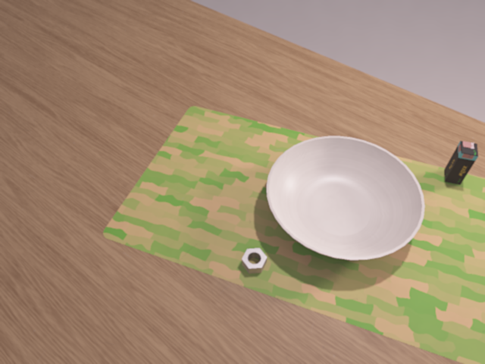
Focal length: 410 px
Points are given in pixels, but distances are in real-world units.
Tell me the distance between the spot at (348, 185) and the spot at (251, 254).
0.174 metres
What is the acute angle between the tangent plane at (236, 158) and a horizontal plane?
0°
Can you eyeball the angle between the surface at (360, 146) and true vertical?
30°
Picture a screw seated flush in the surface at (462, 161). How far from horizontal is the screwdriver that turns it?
0°
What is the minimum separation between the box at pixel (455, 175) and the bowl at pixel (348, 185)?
0.066 metres
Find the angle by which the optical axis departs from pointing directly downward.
39°
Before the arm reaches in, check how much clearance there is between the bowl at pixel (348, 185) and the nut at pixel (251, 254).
0.038 metres
